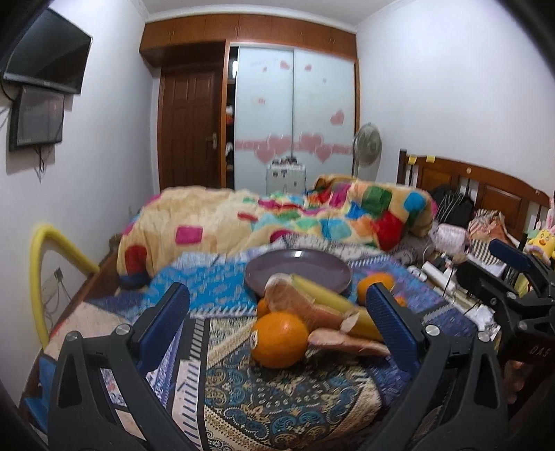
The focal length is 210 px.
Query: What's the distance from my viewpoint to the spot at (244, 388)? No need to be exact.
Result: 17cm
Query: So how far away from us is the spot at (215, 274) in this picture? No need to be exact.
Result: 39cm
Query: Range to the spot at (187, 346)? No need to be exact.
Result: 22cm
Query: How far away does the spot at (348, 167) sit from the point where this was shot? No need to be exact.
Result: 235cm
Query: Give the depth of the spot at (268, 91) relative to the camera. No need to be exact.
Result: 191cm
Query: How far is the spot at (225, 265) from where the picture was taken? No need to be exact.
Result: 42cm
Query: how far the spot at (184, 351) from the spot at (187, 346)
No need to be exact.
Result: 1cm
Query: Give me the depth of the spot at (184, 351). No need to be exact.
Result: 21cm
